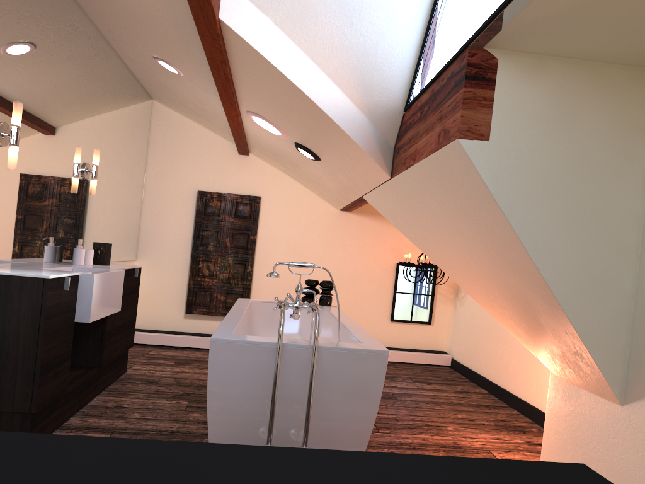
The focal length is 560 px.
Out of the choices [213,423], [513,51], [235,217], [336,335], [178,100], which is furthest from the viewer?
[235,217]

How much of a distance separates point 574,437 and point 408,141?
169 cm

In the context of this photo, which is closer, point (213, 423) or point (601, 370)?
point (601, 370)

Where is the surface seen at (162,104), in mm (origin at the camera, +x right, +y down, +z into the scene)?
(-1658, -1654, 5795)

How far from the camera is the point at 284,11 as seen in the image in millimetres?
2700

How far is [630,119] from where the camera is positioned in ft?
7.32

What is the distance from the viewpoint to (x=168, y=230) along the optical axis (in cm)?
579

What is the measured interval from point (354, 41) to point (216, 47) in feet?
2.30

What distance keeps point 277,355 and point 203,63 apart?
198 cm

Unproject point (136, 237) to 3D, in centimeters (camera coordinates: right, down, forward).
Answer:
(-189, -27, 568)

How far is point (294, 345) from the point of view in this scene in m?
2.47

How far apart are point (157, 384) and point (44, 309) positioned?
1.69 metres

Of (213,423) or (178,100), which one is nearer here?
(213,423)

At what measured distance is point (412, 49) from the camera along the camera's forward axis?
9.66ft

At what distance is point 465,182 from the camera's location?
92.6 inches

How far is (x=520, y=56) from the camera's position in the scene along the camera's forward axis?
7.21 feet

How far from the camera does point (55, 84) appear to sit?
10.9 ft

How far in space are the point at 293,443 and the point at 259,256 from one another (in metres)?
3.40

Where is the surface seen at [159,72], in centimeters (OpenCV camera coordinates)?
(-127, -150, 437)

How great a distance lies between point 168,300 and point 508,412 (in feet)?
11.4

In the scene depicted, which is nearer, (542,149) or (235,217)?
(542,149)

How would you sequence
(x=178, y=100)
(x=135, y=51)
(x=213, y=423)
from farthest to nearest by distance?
1. (x=178, y=100)
2. (x=135, y=51)
3. (x=213, y=423)

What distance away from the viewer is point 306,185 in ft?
19.0
